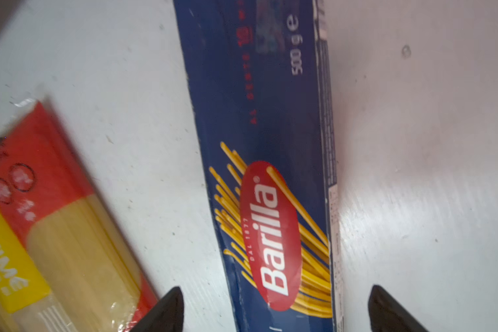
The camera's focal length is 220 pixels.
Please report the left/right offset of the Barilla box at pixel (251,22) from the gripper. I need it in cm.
1.2 centimeters left to line up with the Barilla box at pixel (251,22).
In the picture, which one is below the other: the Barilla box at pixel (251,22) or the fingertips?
The fingertips appear below the Barilla box at pixel (251,22) in the picture.
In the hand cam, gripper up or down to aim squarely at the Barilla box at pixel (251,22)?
Should be up.
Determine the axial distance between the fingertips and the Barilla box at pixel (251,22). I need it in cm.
5.4 centimeters along the approach axis.
